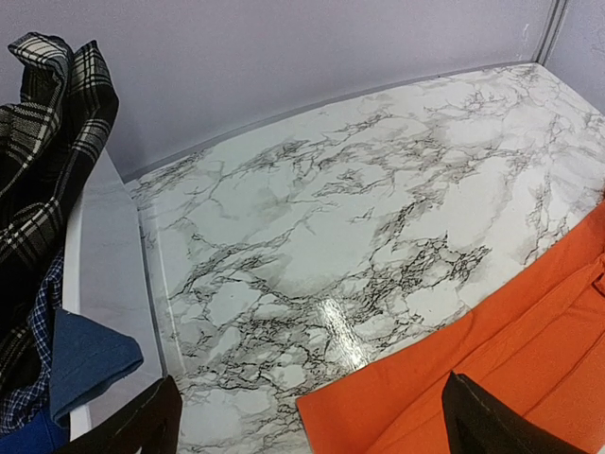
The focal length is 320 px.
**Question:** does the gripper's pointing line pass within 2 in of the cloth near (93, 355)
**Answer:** nope

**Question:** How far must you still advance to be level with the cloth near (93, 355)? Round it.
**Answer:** 2 cm

